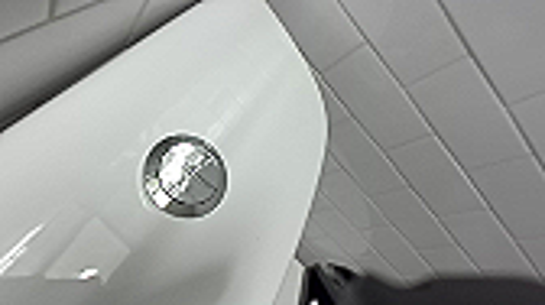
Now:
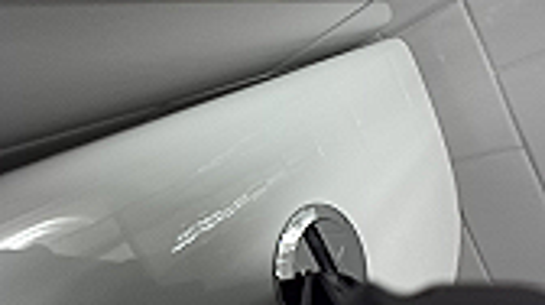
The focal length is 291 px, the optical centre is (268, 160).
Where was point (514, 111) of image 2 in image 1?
[350, 16]
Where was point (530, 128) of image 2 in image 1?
[365, 27]
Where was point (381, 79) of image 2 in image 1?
[222, 24]
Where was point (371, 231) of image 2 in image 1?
[227, 146]
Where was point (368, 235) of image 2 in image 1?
[224, 149]
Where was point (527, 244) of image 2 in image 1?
[393, 119]
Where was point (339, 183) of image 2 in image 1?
[189, 120]
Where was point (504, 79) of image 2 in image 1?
out of view
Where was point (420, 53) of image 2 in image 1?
out of view
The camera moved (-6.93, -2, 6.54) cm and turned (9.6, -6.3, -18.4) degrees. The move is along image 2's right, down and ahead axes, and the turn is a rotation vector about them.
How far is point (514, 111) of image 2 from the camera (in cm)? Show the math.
Match in image 1: (350, 16)
Lens distortion: small
Corrected for the turn = (350, 16) rotated by (-9.6, 6.3, 18.4) degrees = (413, 104)
Shift in x = 413 - 514 = -101 px
Pixels from centre = 413 - 268 = 145 px
Depth = (focal length × move right - pixels from centre × move ahead) / shift = (291 × (-6.93) - 145 × 6.54) / (-101) = (-2016.63 - 948.3) / (-101) = -2964.93 / (-101) = 29.4 cm
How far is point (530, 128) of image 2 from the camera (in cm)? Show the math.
Match in image 1: (365, 27)
Lens distortion: small
Corrected for the turn = (365, 27) rotated by (-9.6, 6.3, 18.4) degrees = (426, 118)
Shift in x = 426 - 530 = -104 px
Pixels from centre = 426 - 268 = 158 px
Depth = (focal length × move right - pixels from centre × move ahead) / shift = (291 × (-6.93) - 158 × 6.54) / (-104) = (-2016.63 - 1033.32) / (-104) = -3049.95 / (-104) = 29.3 cm
